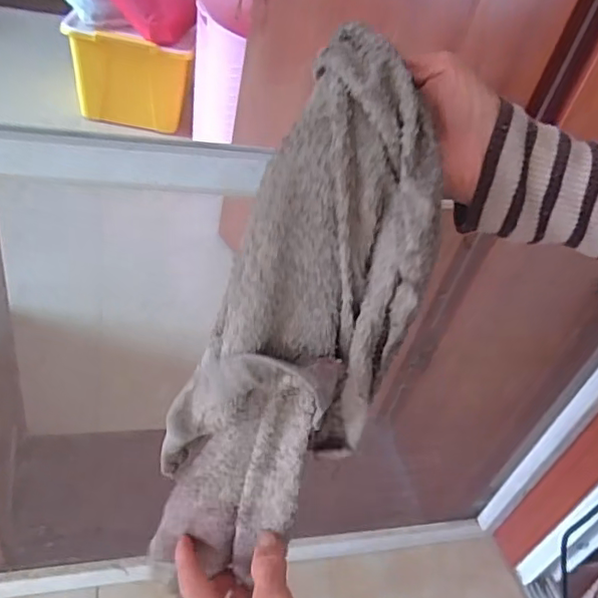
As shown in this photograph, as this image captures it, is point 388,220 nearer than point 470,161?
Yes

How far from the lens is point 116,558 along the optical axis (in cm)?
98.5

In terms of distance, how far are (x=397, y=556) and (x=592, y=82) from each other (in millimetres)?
894

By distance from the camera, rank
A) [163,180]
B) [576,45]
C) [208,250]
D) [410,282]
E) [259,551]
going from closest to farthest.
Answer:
[410,282], [259,551], [163,180], [576,45], [208,250]

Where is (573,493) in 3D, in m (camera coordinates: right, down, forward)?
(0.494, 0.350, 1.057)

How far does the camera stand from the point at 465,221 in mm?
348

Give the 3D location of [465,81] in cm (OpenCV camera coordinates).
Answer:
(9.0, -11.8, 31.9)

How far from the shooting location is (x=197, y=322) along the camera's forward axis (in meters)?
1.87

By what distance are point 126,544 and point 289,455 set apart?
2.355ft

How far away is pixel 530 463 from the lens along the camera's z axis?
42.30 inches

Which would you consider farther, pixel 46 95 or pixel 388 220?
pixel 46 95

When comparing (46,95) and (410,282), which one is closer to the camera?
(410,282)

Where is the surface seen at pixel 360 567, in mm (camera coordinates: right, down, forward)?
(117, 510, 1117)

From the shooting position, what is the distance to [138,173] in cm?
48.6

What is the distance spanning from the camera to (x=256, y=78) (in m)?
1.61

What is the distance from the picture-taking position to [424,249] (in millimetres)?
269

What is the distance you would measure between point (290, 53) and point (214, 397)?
4.610ft

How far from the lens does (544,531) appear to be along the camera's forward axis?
111.7cm

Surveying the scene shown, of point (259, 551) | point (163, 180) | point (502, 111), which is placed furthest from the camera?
point (163, 180)

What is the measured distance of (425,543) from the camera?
1165mm

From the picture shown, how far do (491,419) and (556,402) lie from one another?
108 millimetres

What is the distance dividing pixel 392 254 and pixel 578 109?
67.8 cm

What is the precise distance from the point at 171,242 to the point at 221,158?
118.1 cm
